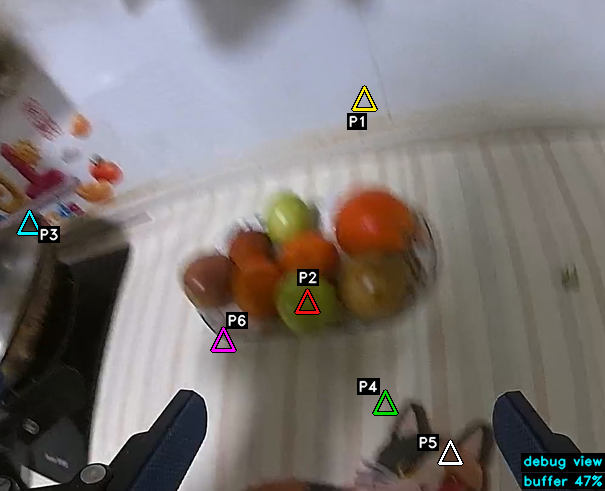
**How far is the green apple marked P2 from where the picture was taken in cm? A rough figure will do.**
33

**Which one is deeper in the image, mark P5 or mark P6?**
mark P6

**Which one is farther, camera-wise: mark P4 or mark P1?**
mark P1

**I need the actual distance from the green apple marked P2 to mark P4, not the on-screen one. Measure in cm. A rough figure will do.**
12

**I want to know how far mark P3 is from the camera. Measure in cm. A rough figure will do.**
48

